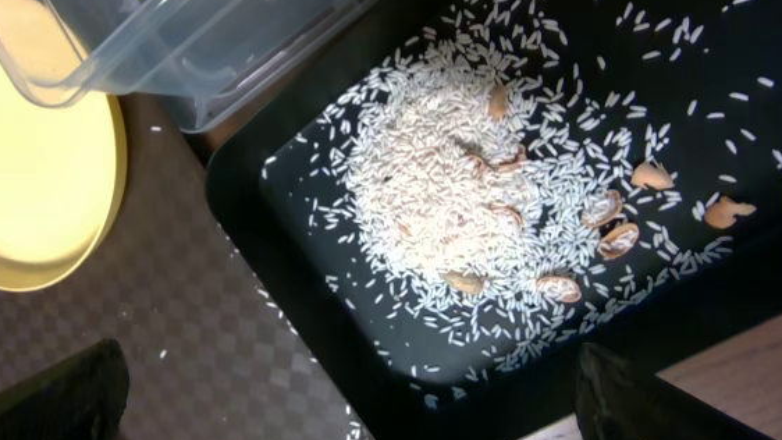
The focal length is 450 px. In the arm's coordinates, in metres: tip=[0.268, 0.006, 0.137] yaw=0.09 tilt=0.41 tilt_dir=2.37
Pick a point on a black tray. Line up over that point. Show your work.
Black tray: at (704, 308)
Where the gripper would land: (421, 252)
Offset right in the picture ~ 0.120 m
Offset up in the picture ~ -0.014 m
Picture right, in the arm's axes = (cos(yaw), sin(yaw)) = (cos(0.09), sin(0.09)) = (0.996, 0.090)
Picture up, in the arm's axes = (-sin(yaw), cos(yaw)) = (-0.090, 0.996)
Move = offset right * picture right + offset up * picture up = 0.120 * (0.996, 0.090) + (-0.014) * (-0.090, 0.996) = (0.121, -0.003) m
Target = tip + move = (0.268, 0.006) + (0.121, -0.003) = (0.389, 0.003) m
Length of the move = sqrt(0.121**2 + (-0.003)**2) = 0.121 m
Already lined up (within 0.02 m)? 0.121 >= 0.02, so no
